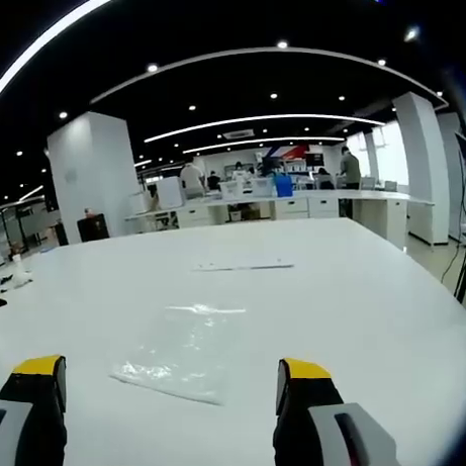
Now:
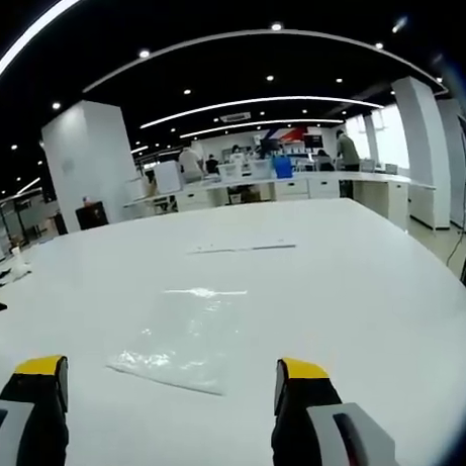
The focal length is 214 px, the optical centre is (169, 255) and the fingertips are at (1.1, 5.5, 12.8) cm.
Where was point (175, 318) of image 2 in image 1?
[175, 333]
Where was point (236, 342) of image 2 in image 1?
[235, 355]
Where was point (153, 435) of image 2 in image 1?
[154, 441]
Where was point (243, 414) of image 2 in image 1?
[241, 423]
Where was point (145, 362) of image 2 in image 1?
[147, 373]
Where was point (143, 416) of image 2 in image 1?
[144, 424]
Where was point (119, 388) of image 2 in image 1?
[122, 398]
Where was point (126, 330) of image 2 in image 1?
[127, 341]
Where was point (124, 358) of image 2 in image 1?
[126, 369]
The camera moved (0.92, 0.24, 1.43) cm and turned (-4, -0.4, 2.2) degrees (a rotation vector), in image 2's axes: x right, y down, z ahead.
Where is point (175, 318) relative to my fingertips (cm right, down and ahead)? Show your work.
In image 1: (175, 333)
Lens distortion: small
Corrected for the turn = (175, 333) rotated by (4, 0.4, -2.2) degrees = (179, 316)
Parallax in x = 179 - 175 = 4 px, too small to triangulate
Depth ≈ 34.9 cm
Right of the camera ≈ 0.9 cm
Down from the camera ≈ 10.7 cm
From the fingertips = (right, down, depth) - fingertips = (0.9, 10.7, 34.9) - (1.1, 5.5, 12.8) = (-0.2, 5.2, 22.1) cm
Would closing now pinch that exact spot? no
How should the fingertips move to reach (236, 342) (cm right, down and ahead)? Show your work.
In image 1: (235, 355)
Lens distortion: too large to triangulate
Depth ≈ 26.7 cm
Right of the camera ≈ 9.1 cm
Down from the camera ≈ 12.0 cm
From the fingertips = (right, down, depth) - fingertips = (9.1, 12.0, 26.7) - (1.1, 5.5, 12.8) = (8.0, 6.5, 13.9) cm
Would closing now pinch that exact spot? no
